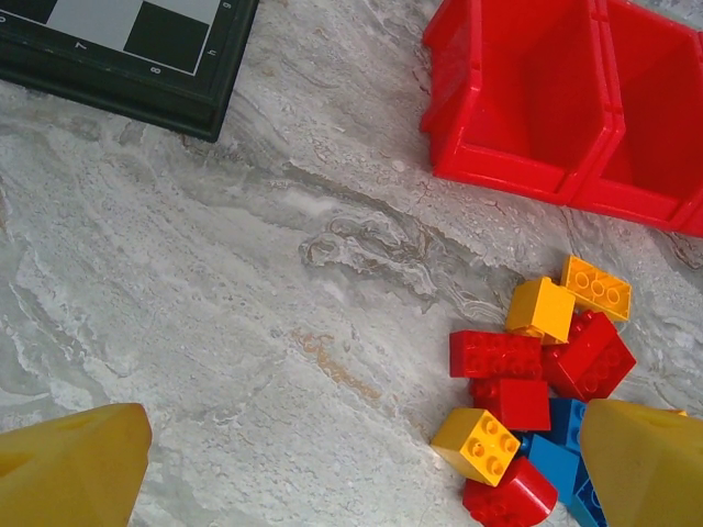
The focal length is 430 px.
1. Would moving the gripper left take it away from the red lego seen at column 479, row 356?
Yes.
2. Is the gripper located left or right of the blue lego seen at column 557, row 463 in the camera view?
Left.
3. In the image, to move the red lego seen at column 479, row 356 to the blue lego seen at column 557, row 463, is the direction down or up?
Down.
